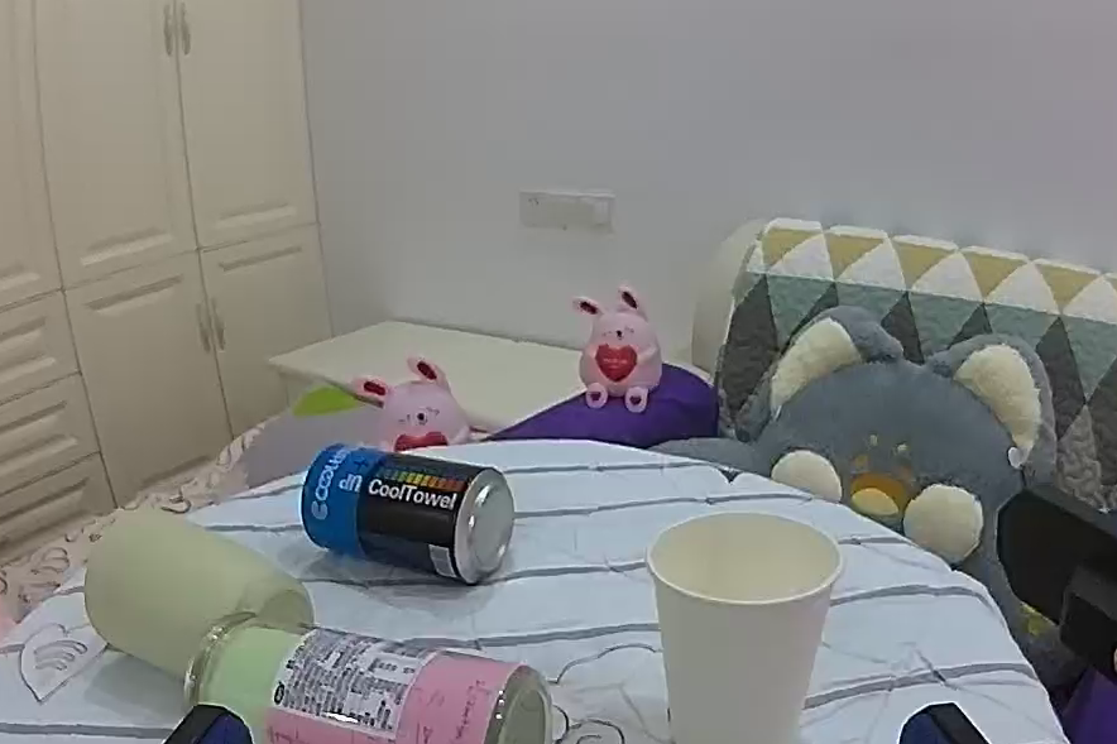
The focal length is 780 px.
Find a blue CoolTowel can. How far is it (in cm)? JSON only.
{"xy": [444, 518], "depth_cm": 40.3}
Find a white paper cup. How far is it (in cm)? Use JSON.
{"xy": [746, 581], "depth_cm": 32.0}
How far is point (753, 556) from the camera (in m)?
0.316
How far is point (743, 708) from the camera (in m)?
0.273
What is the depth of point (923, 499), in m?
0.827
